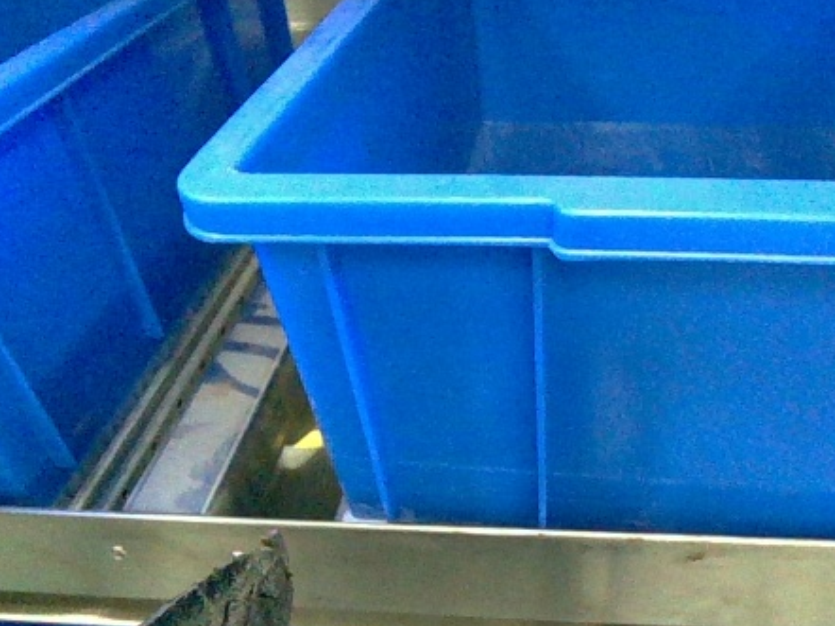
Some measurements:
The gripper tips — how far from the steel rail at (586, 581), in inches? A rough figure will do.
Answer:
Looks like 8 in.
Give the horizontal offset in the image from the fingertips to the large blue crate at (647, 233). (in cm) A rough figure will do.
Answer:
Roughly 2 cm right for the large blue crate at (647, 233).
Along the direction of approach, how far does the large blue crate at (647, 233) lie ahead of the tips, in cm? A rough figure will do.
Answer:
It's 12 cm.
